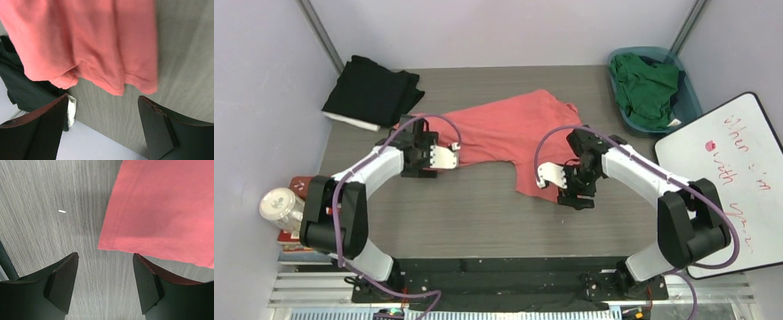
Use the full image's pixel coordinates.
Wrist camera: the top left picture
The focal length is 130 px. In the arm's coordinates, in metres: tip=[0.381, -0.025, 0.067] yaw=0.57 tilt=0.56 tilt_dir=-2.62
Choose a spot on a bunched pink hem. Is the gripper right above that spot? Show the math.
Bunched pink hem: at (83, 43)
Going straight down, the gripper lands at: (120, 75)
Error right in the image ≈ -0.049 m
Error up in the image ≈ 0.034 m
Image right, in the arm's axes = (cos(yaw), sin(yaw)) = (cos(0.57), sin(0.57)) = (0.842, 0.540)
Image up, in the arm's axes = (-sin(yaw), cos(yaw)) = (-0.540, 0.842)
Move = error right × image right + error up × image up = -0.049 × (0.842, 0.540) + 0.034 × (-0.540, 0.842) = (-0.060, 0.002) m
New position = tip + move = (0.381, -0.025) + (-0.060, 0.002) = (0.321, -0.023) m
Length of the move = √((-0.060)² + 0.002²) = 0.060 m
Lined up (within 0.02 m)? 0.060 ≥ 0.02, so no
